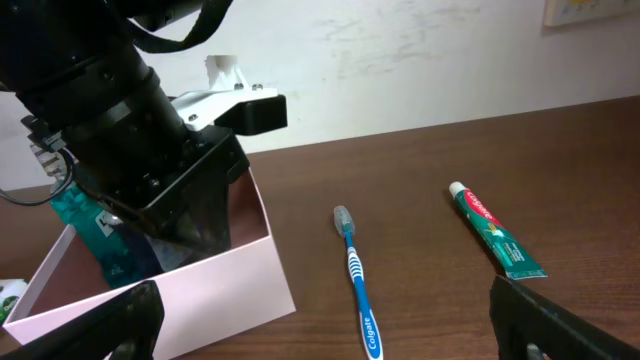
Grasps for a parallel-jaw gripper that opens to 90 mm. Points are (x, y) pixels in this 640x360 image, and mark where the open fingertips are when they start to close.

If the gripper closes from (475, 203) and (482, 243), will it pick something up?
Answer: No

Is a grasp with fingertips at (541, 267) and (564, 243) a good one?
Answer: No

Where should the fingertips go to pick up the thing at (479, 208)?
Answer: [[455, 234], [506, 219]]

